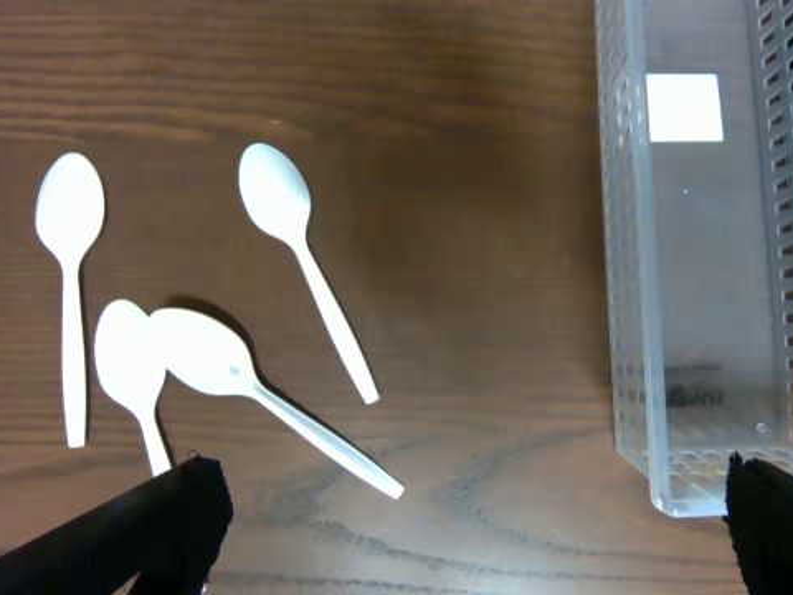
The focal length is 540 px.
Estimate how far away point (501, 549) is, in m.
0.30
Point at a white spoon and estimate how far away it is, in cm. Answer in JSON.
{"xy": [131, 372], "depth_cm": 29.8}
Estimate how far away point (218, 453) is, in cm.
29.9
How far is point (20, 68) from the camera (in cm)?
31.4
